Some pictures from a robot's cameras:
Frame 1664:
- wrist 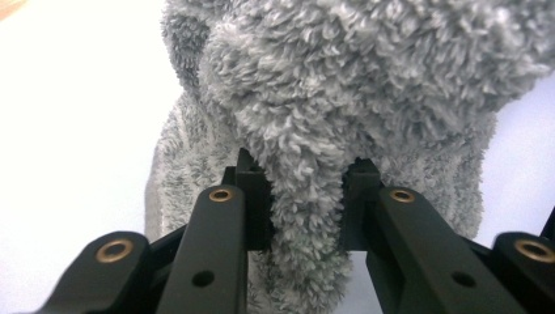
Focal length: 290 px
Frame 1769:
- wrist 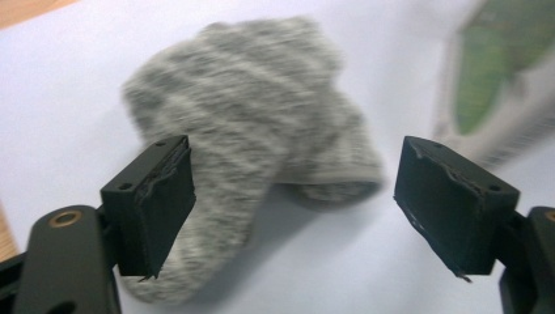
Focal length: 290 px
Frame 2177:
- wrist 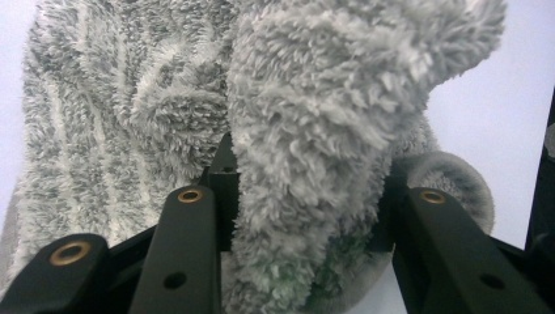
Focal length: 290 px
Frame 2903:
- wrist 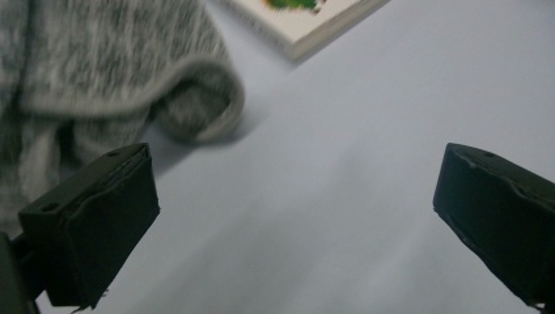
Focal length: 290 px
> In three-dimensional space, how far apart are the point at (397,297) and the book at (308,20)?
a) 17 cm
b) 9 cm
a)
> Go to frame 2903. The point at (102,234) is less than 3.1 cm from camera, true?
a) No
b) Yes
a)
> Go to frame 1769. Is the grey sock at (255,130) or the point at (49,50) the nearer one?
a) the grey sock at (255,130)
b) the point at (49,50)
a)
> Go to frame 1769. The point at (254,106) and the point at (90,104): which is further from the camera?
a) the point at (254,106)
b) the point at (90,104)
b)
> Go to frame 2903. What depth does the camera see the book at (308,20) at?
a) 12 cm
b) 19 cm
b)
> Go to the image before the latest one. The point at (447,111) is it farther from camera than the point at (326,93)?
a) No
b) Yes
b)
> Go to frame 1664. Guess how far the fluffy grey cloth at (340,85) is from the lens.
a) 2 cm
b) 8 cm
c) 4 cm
b)
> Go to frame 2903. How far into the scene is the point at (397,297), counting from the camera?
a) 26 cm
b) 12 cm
b)
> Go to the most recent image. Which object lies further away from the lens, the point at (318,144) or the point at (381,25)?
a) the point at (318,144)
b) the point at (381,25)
b)
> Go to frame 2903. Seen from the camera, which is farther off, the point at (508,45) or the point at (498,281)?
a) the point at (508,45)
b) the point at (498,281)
a)
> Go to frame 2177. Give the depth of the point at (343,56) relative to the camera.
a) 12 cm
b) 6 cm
b)
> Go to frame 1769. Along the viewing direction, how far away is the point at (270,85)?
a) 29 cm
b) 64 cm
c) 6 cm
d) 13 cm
d)
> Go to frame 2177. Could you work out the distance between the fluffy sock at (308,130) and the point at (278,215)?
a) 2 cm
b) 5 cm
a)
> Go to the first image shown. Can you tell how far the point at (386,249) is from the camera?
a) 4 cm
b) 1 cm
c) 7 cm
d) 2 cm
c)
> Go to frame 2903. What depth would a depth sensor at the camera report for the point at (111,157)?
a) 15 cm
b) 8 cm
b)
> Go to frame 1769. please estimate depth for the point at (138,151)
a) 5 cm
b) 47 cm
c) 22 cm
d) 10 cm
c)
